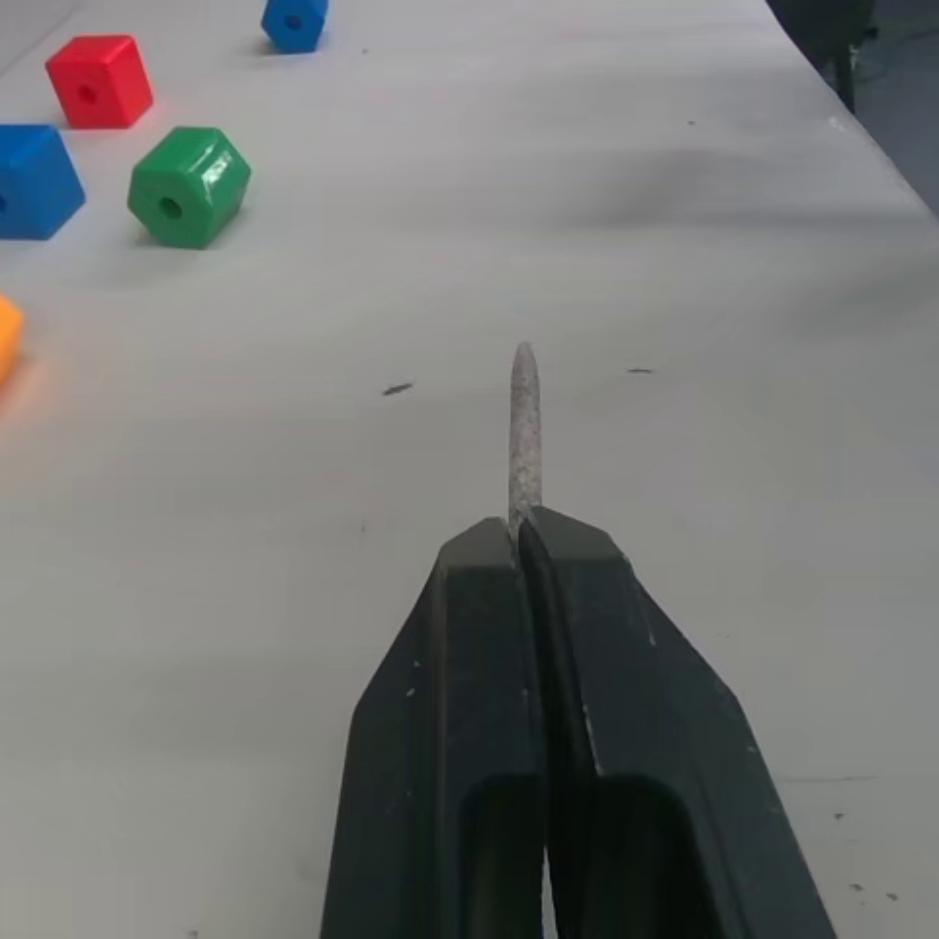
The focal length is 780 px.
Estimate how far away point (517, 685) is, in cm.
6.4
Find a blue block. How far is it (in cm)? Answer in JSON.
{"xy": [14, 184], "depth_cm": 25.7}
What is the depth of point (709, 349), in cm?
20.4
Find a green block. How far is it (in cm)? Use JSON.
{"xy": [188, 184], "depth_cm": 24.2}
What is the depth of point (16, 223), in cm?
26.8
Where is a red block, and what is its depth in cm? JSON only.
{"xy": [98, 73], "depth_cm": 31.9}
